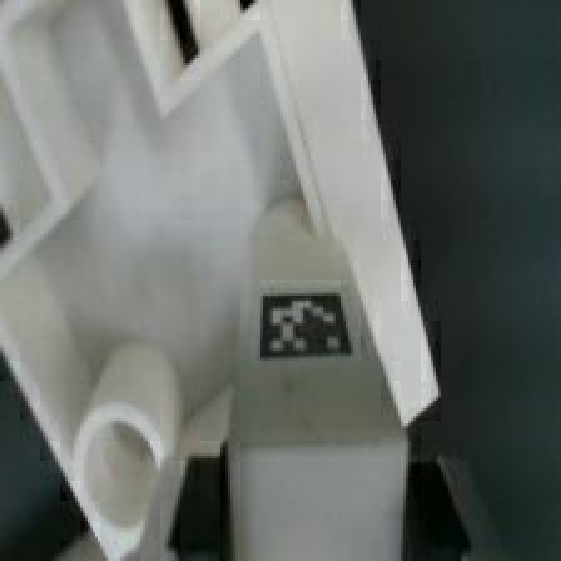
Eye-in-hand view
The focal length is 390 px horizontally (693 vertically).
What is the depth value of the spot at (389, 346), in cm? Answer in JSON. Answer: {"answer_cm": 13.6}
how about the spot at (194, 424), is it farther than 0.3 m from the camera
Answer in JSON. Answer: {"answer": false}
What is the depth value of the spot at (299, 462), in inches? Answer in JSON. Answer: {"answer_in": 2.6}
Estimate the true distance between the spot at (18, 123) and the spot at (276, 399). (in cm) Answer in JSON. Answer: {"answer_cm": 10.7}
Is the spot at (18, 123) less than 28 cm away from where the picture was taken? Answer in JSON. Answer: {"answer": true}
